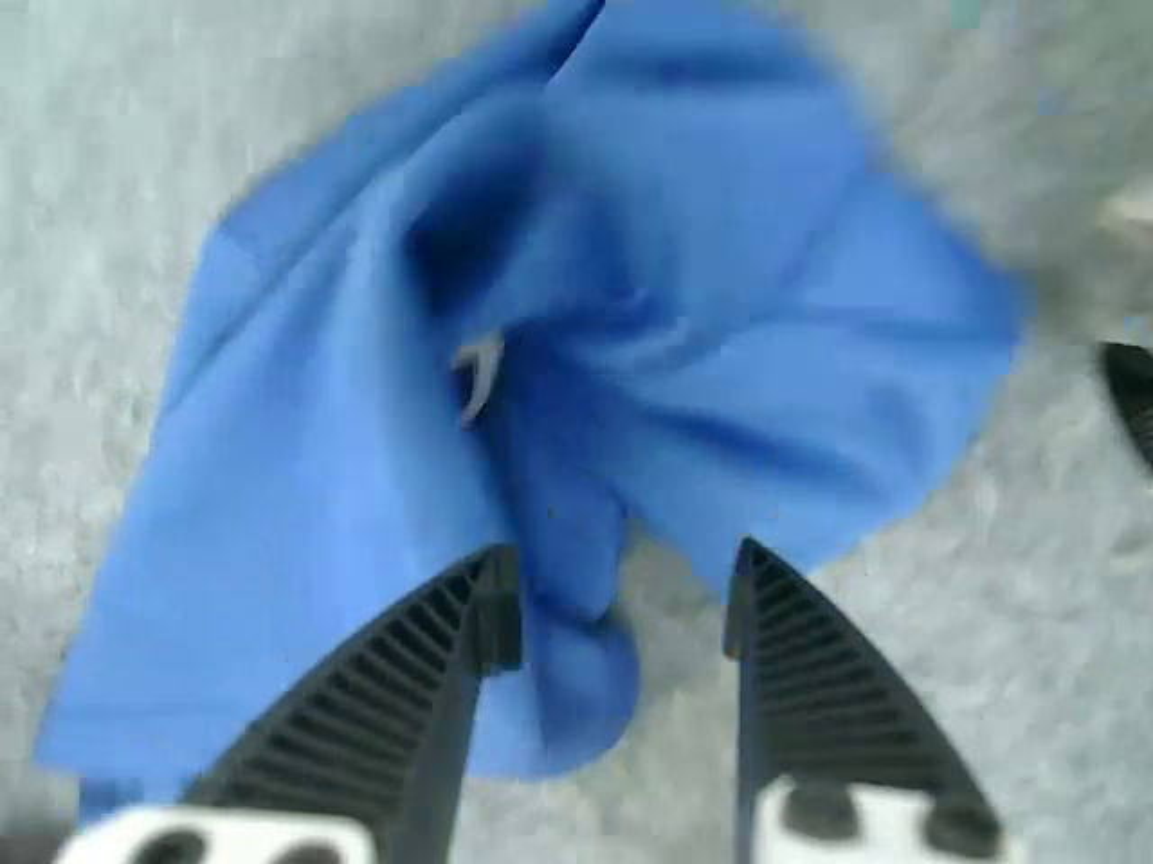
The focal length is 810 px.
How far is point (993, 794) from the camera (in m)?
0.227
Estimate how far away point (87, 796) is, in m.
0.248
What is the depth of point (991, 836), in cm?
7.5
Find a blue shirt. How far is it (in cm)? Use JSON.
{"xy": [721, 270], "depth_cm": 20.8}
